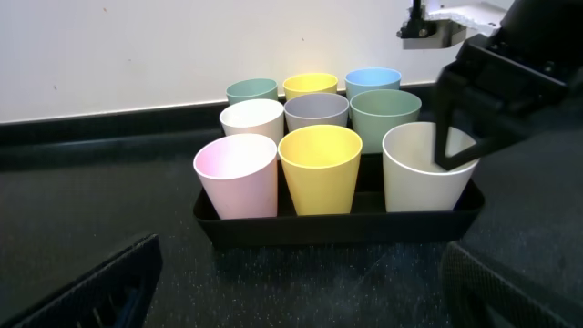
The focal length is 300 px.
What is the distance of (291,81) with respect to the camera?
42.9 centimetres

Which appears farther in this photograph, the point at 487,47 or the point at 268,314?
the point at 268,314

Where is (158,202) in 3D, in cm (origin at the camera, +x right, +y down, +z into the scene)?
(-15.8, 4.7, 36.9)

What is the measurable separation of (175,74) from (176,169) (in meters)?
0.159

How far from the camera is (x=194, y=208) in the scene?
278 mm

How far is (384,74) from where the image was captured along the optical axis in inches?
16.39

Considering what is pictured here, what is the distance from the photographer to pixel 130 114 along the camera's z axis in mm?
503

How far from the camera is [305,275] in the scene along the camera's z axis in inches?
10.14

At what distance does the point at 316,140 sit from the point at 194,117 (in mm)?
282

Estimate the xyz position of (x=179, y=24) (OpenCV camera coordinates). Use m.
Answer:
(-0.155, -0.208, 0.433)

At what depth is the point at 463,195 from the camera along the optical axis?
0.895 feet

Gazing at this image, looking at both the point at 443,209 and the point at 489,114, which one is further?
the point at 443,209

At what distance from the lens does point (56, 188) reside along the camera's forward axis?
1.391ft

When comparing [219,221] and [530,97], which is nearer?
[530,97]

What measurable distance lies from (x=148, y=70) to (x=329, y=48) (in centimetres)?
28.9

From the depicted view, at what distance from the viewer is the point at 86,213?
0.367 m

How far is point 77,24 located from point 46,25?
0.164 feet

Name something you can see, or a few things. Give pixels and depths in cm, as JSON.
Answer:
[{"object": "white cup", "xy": [424, 178], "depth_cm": 23.3}]
